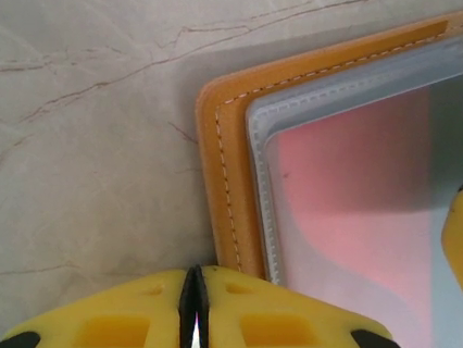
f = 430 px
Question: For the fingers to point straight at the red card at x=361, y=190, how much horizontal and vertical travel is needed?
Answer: right 3.5 cm and up 2.0 cm

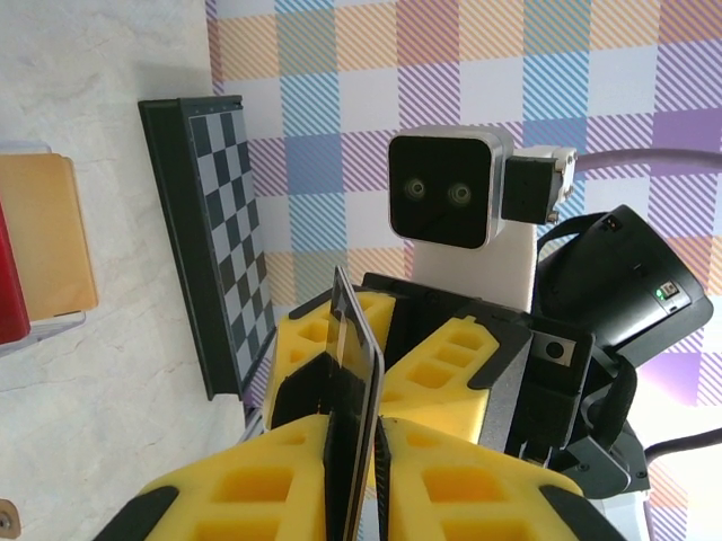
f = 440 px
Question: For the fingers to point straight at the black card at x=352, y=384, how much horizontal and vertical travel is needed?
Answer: left 0.1 cm and up 1.8 cm

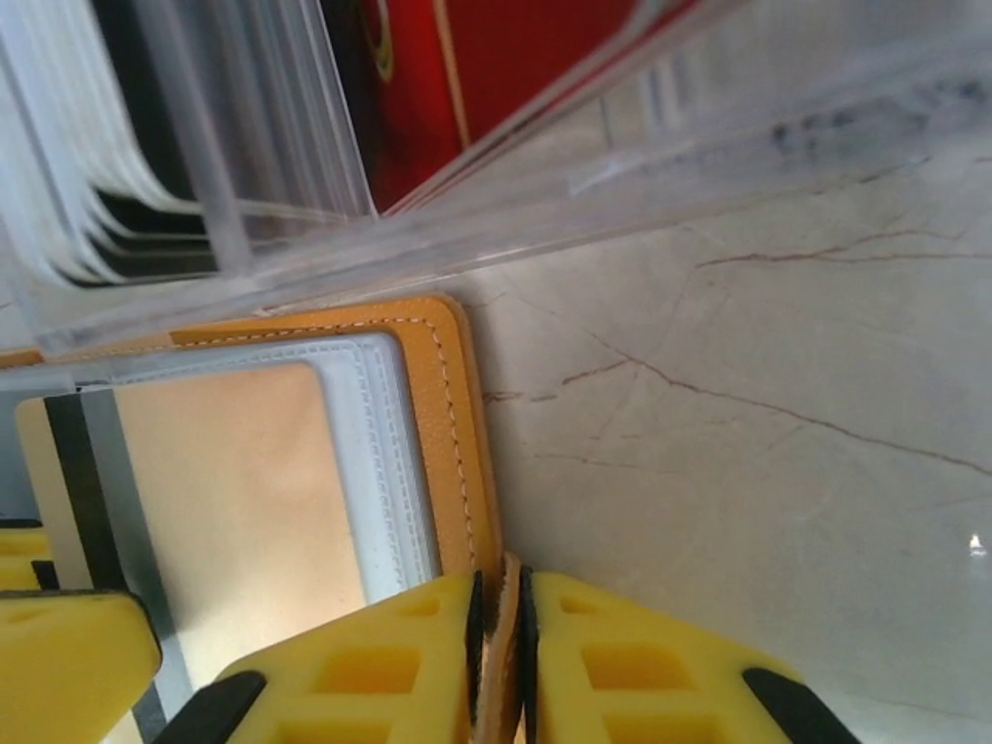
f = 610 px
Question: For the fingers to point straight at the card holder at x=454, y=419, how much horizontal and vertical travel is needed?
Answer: left 0.6 cm and up 2.7 cm

